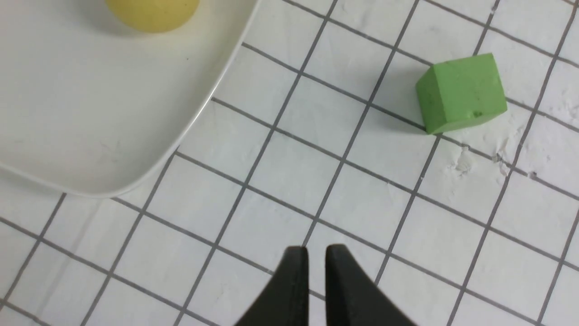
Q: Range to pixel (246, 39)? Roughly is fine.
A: around 27 cm
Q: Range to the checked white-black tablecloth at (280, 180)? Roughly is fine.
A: around 26 cm
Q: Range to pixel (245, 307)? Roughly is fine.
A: around 25 cm
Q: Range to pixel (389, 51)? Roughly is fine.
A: around 27 cm
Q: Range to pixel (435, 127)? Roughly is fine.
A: around 24 cm
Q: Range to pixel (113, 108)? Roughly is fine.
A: around 25 cm
